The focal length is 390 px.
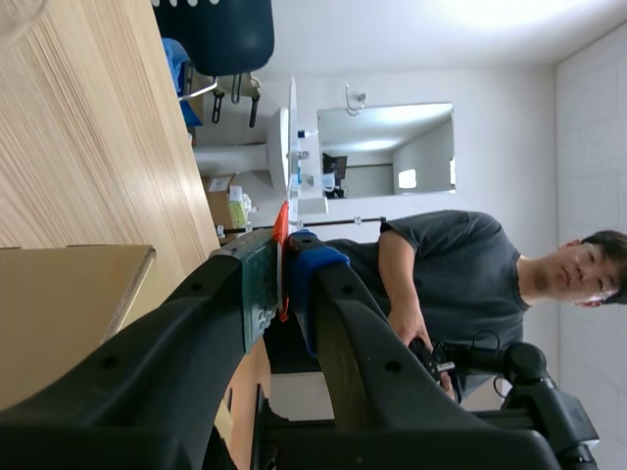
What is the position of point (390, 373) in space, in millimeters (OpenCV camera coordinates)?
(12, 23, 63)

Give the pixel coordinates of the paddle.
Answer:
[282, 232]

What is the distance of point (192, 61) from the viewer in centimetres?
101.1

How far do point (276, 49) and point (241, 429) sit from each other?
6.281 feet

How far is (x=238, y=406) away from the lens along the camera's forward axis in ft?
2.222

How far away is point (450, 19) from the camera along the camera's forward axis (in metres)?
1.820

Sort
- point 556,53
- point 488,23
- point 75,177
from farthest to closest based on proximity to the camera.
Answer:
1. point 556,53
2. point 488,23
3. point 75,177

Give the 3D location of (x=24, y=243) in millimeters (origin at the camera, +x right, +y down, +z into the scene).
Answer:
(-173, 6, 222)

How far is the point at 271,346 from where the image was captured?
3.685 ft

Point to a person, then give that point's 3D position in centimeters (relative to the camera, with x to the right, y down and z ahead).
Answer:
[460, 283], at (39.9, 14.4, 107.7)

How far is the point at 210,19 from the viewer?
37.29 inches

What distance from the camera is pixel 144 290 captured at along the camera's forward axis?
0.494 ft

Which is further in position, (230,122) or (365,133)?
(365,133)

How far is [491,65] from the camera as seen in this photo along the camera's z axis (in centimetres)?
225.9

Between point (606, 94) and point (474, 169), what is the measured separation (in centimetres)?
74.3

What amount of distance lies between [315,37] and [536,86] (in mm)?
1385

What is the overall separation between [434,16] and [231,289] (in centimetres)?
208.4

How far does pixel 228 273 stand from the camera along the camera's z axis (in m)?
0.085

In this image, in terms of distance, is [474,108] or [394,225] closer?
[394,225]
